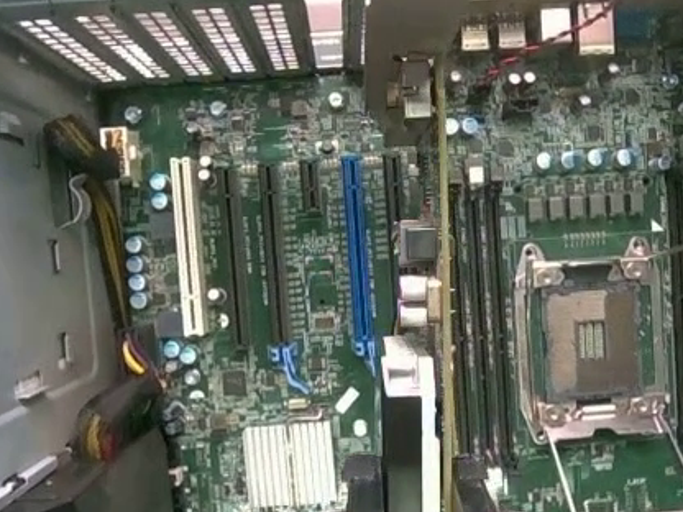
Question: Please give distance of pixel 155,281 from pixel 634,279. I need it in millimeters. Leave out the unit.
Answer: 240

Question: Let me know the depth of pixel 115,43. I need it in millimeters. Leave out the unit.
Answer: 262

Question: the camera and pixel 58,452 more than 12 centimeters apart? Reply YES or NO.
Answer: YES

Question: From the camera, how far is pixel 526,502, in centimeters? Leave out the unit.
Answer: 32.1

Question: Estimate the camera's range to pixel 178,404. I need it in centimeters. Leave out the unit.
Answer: 32.5

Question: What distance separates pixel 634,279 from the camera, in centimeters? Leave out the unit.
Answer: 31.9

